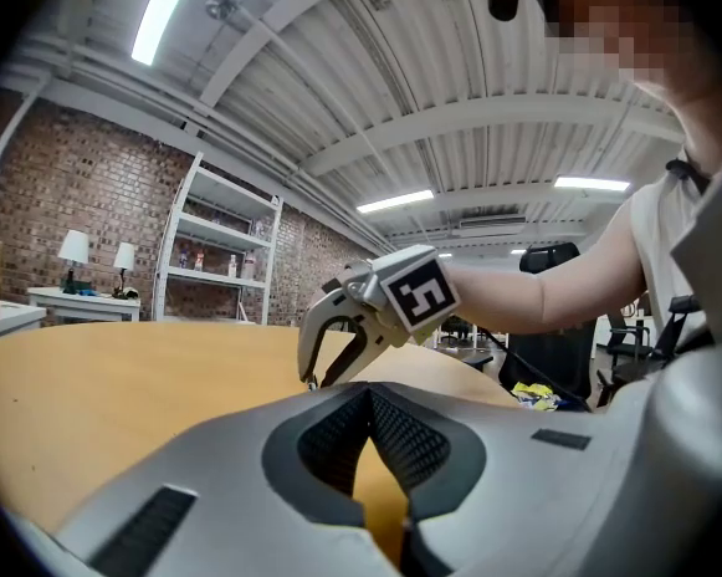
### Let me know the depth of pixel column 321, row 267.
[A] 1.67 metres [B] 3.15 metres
B

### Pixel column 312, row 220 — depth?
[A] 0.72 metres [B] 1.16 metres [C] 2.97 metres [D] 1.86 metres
C

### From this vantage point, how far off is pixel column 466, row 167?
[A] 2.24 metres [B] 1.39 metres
A

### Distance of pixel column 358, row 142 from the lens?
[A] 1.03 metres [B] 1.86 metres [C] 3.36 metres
B

